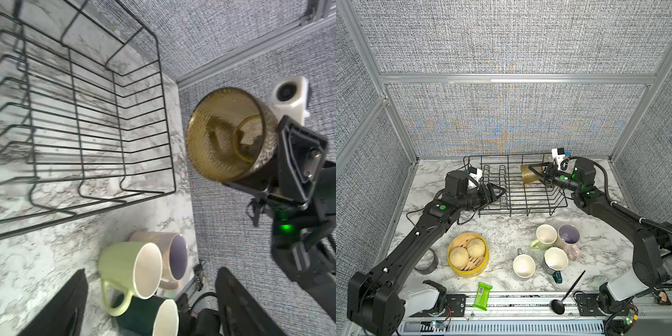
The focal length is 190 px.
Prompt: Along the approach axis only, how far from the fingertips to the dark teal mug near (141, 317)? (Unit: millimeters) Leave out the unit.
Response: 123

Prompt: Gripper-to-dark teal mug near (141, 317) alignment offset, please. (Unit: millimeters) Leave out the unit. Count right and down as positive.
Response: [-13, 265]

Prompt: Left or right of the claw is the pale green mug near (123, 268)?
Response: left

Prompt: to reach the pink mug near (164, 241) do the jaws go right? (yes/no)
Response: Yes.

Prompt: In this picture, how far from the camera is the pale green mug near (123, 268)? (Unit: millimeters) Leave out the unit.
Response: 309

Prompt: In the direction the fingers point, how far is the pink mug near (164, 241) ahead of the jaws? (Unit: millimeters) Leave out the unit.
Response: 217

